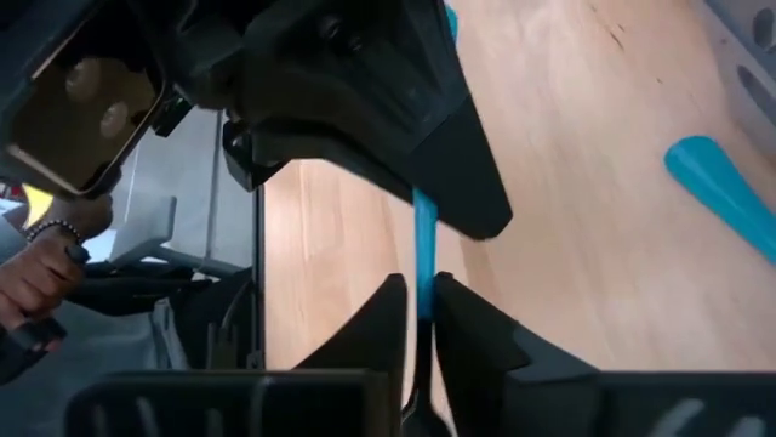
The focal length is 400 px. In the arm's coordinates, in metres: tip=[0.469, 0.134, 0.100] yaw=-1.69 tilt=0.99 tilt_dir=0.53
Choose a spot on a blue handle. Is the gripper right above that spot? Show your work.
Blue handle: at (699, 164)
Where the gripper would land: (560, 321)
Offset right in the picture ≈ 0.065 m
Offset up in the picture ≈ 0.056 m
Picture right, in the arm's axes = (cos(yaw), sin(yaw)) = (cos(-1.69), sin(-1.69)) = (-0.119, -0.993)
Picture up, in the arm's axes = (-sin(yaw), cos(yaw)) = (0.993, -0.119)
Move = offset right × picture right + offset up × picture up = 0.065 × (-0.119, -0.993) + 0.056 × (0.993, -0.119) = (0.048, -0.071) m
New position = tip + move = (0.469, 0.134) + (0.048, -0.071) = (0.517, 0.063) m
Length of the move = √(0.048² + (-0.071)²) = 0.086 m
Lined up (within 0.02 m)? 0.086 ≥ 0.02, so no
